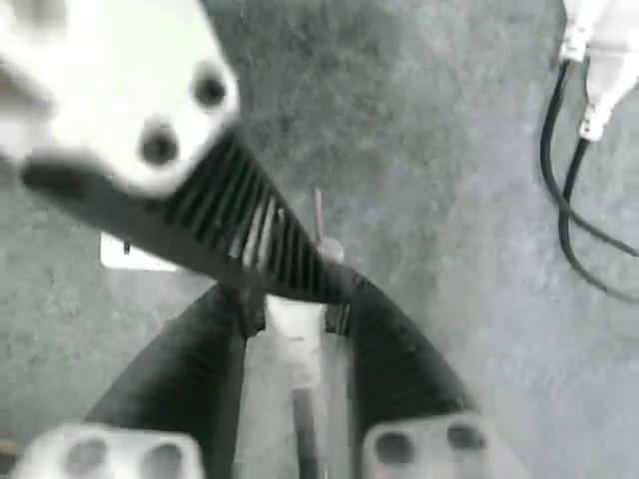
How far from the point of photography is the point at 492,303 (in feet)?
0.813

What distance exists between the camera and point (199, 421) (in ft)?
0.281

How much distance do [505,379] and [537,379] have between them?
0.022 metres

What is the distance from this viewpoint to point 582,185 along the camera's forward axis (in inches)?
9.76

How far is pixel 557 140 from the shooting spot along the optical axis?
0.781 ft

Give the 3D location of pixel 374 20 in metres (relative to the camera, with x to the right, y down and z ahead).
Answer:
(0.027, -0.097, 0.205)

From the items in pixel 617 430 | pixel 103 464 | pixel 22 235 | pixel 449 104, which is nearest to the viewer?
pixel 103 464

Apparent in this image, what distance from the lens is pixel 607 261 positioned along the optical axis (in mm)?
262

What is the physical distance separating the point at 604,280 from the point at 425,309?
0.114 metres

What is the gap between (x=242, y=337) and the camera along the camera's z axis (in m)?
0.117

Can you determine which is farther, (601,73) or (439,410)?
(601,73)

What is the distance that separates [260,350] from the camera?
8.61 inches

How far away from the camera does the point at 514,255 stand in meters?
0.246

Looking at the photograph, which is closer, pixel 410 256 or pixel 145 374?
pixel 145 374

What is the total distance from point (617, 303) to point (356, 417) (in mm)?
251

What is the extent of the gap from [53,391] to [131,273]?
2.44 inches

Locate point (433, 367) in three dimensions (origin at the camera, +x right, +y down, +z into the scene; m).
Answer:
(0.026, 0.028, 0.097)

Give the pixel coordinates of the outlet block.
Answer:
(135,254)
